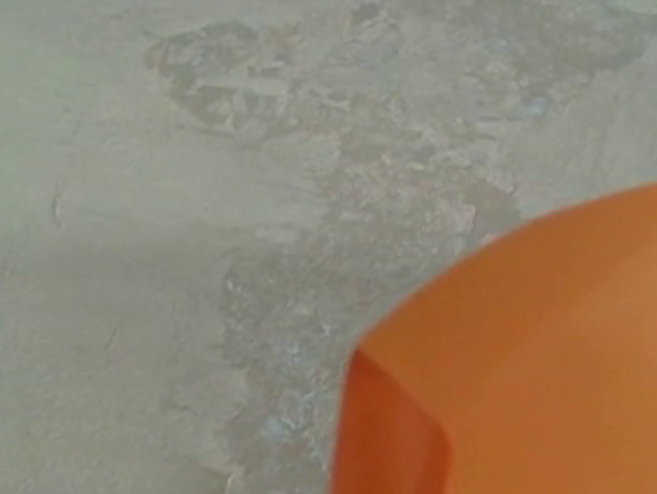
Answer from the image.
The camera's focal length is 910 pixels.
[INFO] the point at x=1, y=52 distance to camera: 0.39 metres
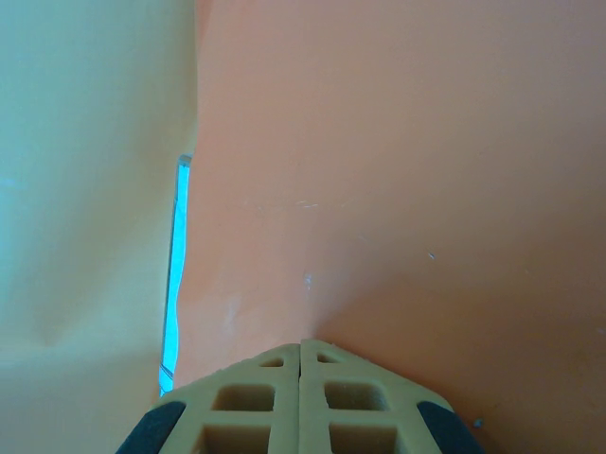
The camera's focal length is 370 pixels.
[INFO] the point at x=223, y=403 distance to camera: 0.07 metres
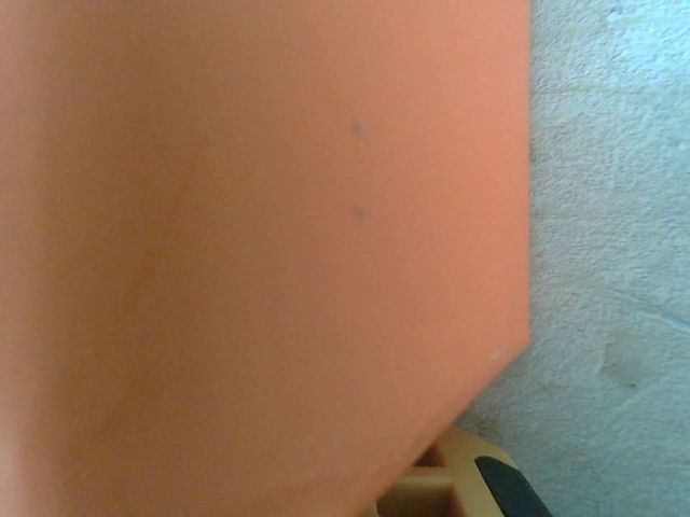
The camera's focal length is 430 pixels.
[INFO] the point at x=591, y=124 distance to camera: 0.06 metres
